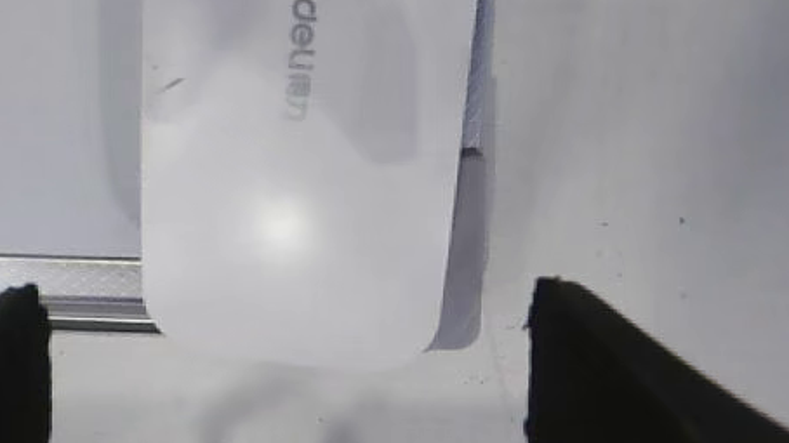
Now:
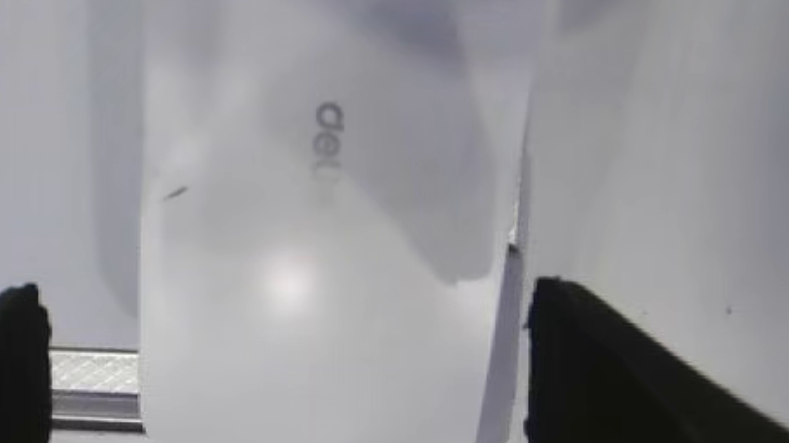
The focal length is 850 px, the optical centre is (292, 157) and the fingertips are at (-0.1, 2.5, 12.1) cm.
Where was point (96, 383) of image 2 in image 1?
[104, 289]
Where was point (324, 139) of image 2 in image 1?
[300, 30]
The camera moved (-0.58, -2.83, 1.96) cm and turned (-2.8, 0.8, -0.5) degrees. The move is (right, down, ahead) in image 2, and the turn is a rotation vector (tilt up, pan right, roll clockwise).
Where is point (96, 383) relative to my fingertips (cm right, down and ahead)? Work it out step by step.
Match in image 1: (104, 289)
Lens distortion: small
Corrected for the turn = (104, 289) rotated by (2.8, -0.8, 0.5) degrees = (92, 245)
Disparity in y = 245 - 383 = -138 px
Pixels from centre = 245 - 157 = 88 px
Depth = (focal length * move down - pixels from centre * move ahead) / disparity = (850 * (-2.83) - 88 * 1.96) / (-138) = (-2405.5 - 172.48) / (-138) = -2577.98 / (-138) = 18.7 cm
Right of the camera = (x - centre x) * depth / focal length = (96 - 292) * 18.7 / 850 = -4.3 cm
Down from the camera = (y - centre y) * depth / focal length = (383 - 157) * 18.7 / 850 = 5.0 cm
Offset = (right, down, depth) - fingertips = (-4.3, 5.0, 18.7) - (-0.1, 2.5, 12.1) = (-4.2, 2.5, 6.6) cm
Is that point where the fingertips would close? no
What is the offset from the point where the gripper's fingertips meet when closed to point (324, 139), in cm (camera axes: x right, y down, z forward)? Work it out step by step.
Match in image 1: (300, 30)
Lens distortion: small
Corrected for the turn = (300, 30) rotated by (2.8, -0.8, 0.5) degrees = (289, -13)
Disparity in y = -13 - 139 = -152 px
Pixels from centre = -13 - 157 = -170 px
Depth = (focal length * move down - pixels from centre * move ahead) / disparity = (850 * (-2.83) - (-170) * 1.96) / (-152) = (-2405.5 - (-333.2)) / (-152) = -2072.3 / (-152) = 13.6 cm
Right of the camera = (x - centre x) * depth / focal length = (324 - 292) * 13.6 / 850 = 0.5 cm
Down from the camera = (y - centre y) * depth / focal length = (139 - 157) * 13.6 / 850 = -0.3 cm
Offset = (right, down, depth) - fingertips = (0.5, -0.3, 13.6) - (-0.1, 2.5, 12.1) = (0.6, -2.8, 1.5) cm
Is that point where the fingertips would close? no
